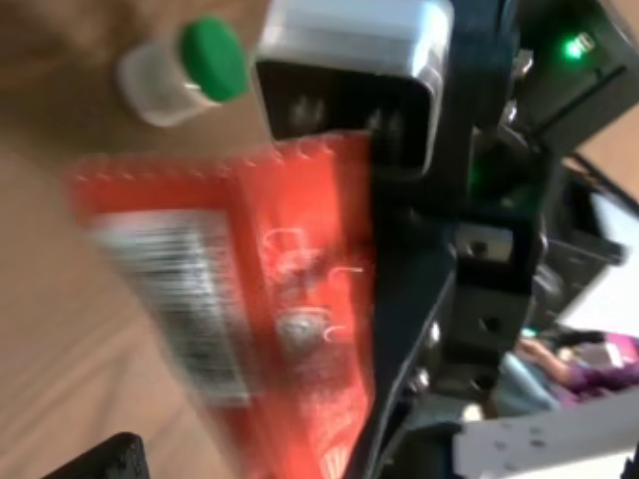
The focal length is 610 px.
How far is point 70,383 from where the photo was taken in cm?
38.9

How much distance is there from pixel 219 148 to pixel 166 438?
294mm

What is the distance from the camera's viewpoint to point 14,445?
13.57 inches

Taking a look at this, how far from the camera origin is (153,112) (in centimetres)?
51.5

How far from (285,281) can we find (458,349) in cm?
12.2

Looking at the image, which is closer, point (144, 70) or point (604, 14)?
point (604, 14)

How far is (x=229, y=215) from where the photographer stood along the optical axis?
0.249 ft

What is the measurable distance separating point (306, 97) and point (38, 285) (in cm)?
30.6

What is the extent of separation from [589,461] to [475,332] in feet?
0.860

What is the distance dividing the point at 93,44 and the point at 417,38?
438 millimetres

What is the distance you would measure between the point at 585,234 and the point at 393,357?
16.3 centimetres

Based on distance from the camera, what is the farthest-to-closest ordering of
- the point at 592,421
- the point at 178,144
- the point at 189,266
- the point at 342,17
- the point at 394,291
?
the point at 178,144 > the point at 592,421 > the point at 394,291 > the point at 342,17 > the point at 189,266

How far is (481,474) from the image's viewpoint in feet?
1.382

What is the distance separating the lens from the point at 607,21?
0.189 meters

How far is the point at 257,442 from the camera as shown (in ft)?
0.332

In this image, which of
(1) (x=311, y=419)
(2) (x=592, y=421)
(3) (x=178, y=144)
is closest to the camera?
(1) (x=311, y=419)

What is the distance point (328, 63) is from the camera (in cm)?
12.9

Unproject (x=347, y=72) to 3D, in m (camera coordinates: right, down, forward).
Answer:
(0.006, -0.035, 0.130)

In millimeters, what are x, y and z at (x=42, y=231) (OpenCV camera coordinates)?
(-174, -5, 405)

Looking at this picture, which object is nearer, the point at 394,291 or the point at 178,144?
the point at 394,291

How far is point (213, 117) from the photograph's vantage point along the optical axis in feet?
2.065

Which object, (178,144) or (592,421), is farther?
(178,144)

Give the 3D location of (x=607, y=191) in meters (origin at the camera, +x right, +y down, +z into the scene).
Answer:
(0.144, -0.024, 0.292)
